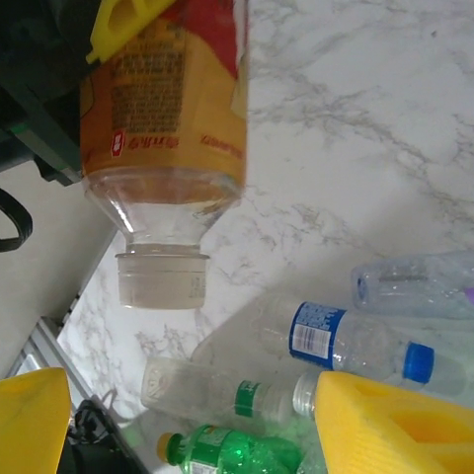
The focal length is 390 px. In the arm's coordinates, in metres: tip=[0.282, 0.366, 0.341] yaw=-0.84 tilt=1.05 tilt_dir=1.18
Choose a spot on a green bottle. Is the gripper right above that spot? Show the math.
Green bottle: at (230, 455)
Spot straight below the gripper: (425, 423)
Error right in the picture ≈ -0.160 m
Error up in the picture ≈ -0.027 m
Picture right, in the arm's axes = (cos(yaw), sin(yaw)) = (cos(-0.84), sin(-0.84)) = (0.667, -0.745)
Picture up, in the arm's axes = (-sin(yaw), cos(yaw)) = (0.745, 0.667)
Move = error right · picture right + error up · picture up = -0.160 · (0.667, -0.745) + (-0.027) · (0.745, 0.667) = (-0.127, 0.101) m
Target = tip + move = (0.282, 0.366) + (-0.127, 0.101) = (0.155, 0.467) m
Distance to move = √((-0.127)² + 0.101²) = 0.162 m
Lined up (within 0.02 m)? 0.162 ≥ 0.02, so no
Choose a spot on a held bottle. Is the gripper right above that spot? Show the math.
Held bottle: at (162, 99)
Spot straight below the gripper: (425, 423)
Error right in the picture ≈ 0.002 m
Error up in the picture ≈ 0.079 m
Picture right, in the arm's axes = (cos(yaw), sin(yaw)) = (cos(-0.84), sin(-0.84)) = (0.667, -0.745)
Picture up, in the arm's axes = (-sin(yaw), cos(yaw)) = (0.745, 0.667)
Move = error right · picture right + error up · picture up = 0.002 · (0.667, -0.745) + 0.079 · (0.745, 0.667) = (0.060, 0.051) m
Target = tip + move = (0.282, 0.366) + (0.060, 0.051) = (0.342, 0.417) m
Distance to move = √(0.060² + 0.051²) = 0.079 m
Lined up (within 0.02 m)? 0.079 ≥ 0.02, so no
